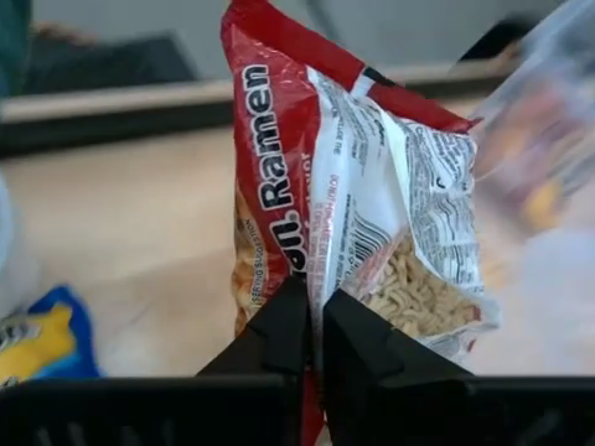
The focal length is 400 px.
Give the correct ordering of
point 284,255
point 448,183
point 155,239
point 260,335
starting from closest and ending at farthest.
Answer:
point 260,335, point 284,255, point 448,183, point 155,239

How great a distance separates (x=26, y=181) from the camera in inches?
9.96

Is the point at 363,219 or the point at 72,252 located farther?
the point at 72,252

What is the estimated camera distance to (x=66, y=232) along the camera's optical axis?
0.820 ft

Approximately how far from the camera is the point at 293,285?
0.329ft

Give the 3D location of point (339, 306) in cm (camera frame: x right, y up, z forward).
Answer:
(0.9, -1.8, 8.6)

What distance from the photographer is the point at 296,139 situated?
10.5cm

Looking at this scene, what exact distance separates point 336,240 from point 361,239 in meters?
0.014

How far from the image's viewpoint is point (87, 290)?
0.240 m

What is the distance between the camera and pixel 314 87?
10.9cm

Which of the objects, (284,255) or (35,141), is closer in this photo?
(284,255)

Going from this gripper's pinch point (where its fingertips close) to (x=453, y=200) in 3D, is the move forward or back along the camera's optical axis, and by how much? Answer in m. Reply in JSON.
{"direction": "forward", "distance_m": 0.039}

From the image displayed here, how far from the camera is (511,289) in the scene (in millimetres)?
362

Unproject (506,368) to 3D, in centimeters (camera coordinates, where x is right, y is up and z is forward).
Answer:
(16.9, -11.9, 33.5)

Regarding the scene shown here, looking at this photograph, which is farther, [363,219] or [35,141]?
[35,141]

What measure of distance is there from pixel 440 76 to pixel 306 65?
1.364ft

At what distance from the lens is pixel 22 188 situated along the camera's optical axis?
0.250 m

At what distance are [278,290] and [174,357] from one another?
0.177 meters

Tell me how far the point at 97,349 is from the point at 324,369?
19.3 cm

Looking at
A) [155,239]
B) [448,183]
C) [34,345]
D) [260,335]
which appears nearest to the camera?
[260,335]

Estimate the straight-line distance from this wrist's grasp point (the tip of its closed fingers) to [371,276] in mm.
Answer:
19

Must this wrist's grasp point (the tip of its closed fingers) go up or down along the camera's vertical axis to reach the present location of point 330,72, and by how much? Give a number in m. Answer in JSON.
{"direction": "up", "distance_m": 0.066}

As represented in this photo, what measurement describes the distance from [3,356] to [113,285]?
6.9 centimetres

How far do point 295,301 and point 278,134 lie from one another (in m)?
0.045

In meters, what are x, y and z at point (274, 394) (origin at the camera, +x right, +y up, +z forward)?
(-0.002, -0.015, 0.035)

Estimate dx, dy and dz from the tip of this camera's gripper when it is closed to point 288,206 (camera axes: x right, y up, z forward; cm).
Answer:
(-0.5, 2.4, -0.8)

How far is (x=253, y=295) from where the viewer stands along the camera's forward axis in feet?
0.342
